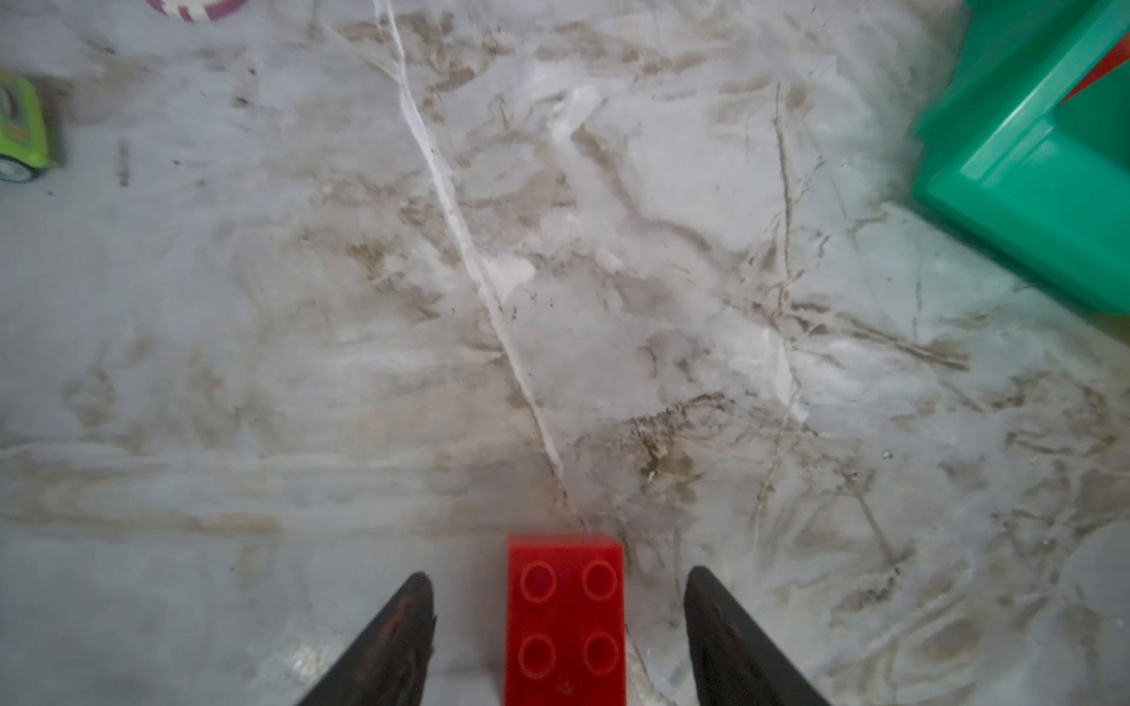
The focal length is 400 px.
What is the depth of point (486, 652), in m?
0.12
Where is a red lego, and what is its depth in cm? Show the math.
Position in the image: (567, 569)
Edges: (508, 620), (624, 620)
Size in the image = 624 - 508 = 116 px
True size ≈ 3.0 cm
Depth = focal length * true size / size in the image = 400 * 3.0 / 116 = 10.3 cm
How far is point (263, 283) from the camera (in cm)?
13.0
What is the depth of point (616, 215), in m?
0.15
